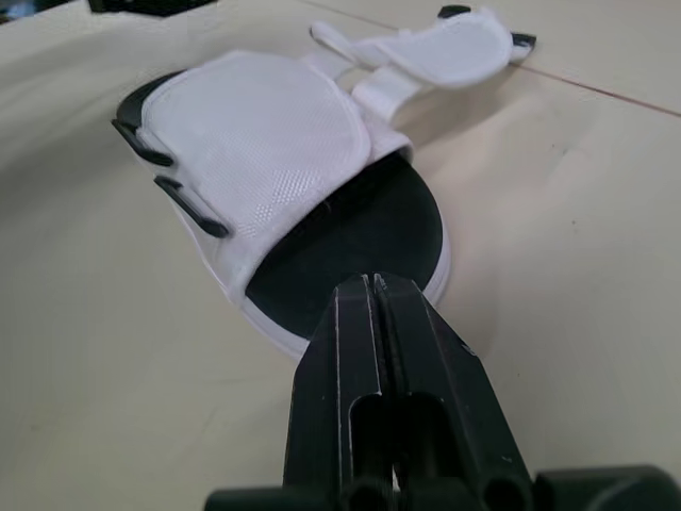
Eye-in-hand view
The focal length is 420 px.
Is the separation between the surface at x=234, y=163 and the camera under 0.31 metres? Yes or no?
Yes.
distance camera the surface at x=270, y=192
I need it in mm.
Its depth is about 140 millimetres.
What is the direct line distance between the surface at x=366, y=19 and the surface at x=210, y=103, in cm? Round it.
It's about 26 centimetres.
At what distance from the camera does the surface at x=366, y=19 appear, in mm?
Roughly 370 millimetres from the viewpoint.
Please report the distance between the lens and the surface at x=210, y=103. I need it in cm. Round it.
Estimated at 17 centimetres.
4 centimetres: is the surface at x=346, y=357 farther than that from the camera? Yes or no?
Yes.
